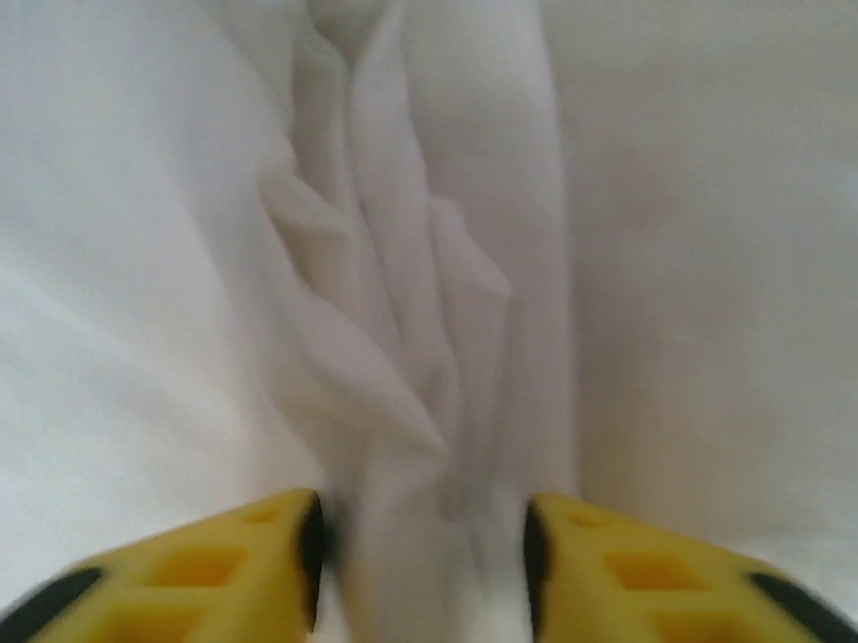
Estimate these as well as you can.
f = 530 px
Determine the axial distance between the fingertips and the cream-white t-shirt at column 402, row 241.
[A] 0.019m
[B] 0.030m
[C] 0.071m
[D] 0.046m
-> [B]
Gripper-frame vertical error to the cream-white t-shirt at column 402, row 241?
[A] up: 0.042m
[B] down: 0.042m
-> [A]
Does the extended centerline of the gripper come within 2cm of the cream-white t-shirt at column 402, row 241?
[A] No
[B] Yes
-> [A]
